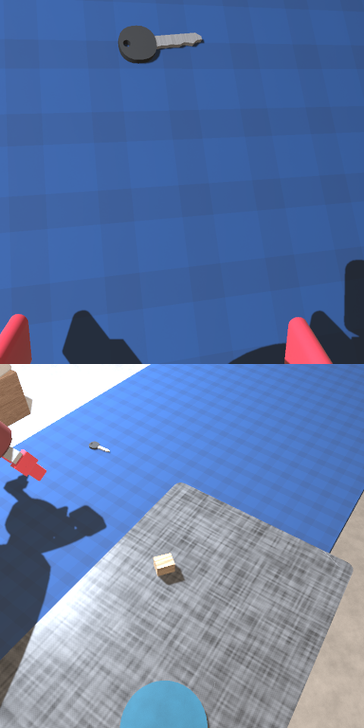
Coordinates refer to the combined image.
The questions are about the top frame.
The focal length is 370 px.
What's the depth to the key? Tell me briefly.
Looks like 19.5 centimetres.

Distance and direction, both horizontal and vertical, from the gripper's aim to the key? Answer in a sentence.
Translate 0.5 centimetres left and 11.1 centimetres up.

